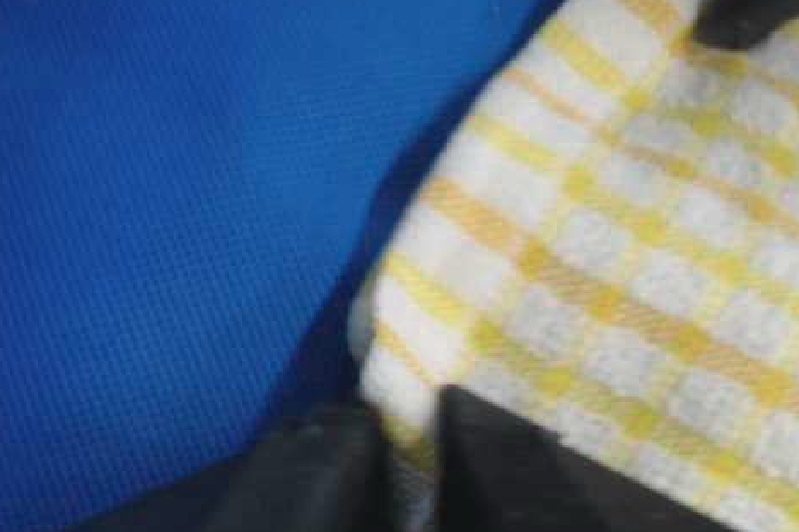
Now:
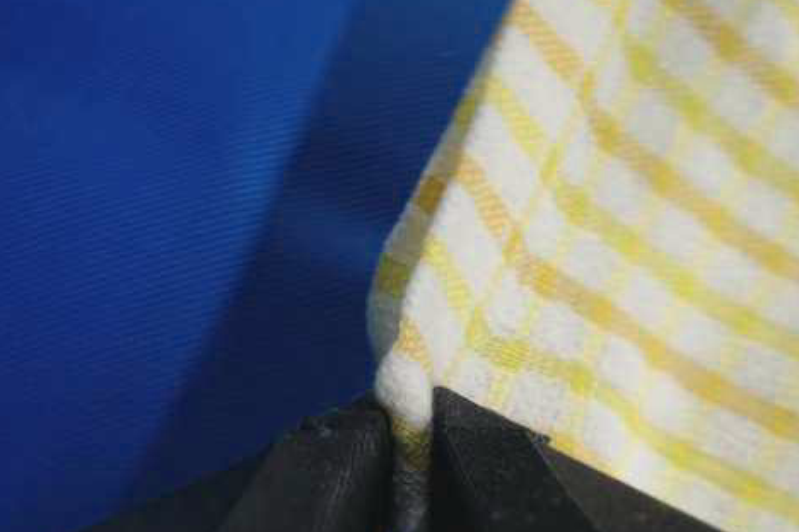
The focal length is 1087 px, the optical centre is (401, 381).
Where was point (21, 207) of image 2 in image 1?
out of view
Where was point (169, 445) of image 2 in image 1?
moved
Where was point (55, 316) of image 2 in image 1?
[26, 307]
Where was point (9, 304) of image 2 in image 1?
out of view
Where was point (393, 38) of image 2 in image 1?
out of view
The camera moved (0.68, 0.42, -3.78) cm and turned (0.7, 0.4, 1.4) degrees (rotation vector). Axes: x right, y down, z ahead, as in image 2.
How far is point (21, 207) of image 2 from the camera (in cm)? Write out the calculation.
Same point in image 1: out of view, so can't triangulate
Depth ≈ 19.2 cm
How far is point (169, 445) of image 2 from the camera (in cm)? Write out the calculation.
Same point in image 1: it moved, so can't triangulate
Depth ≈ 14.9 cm
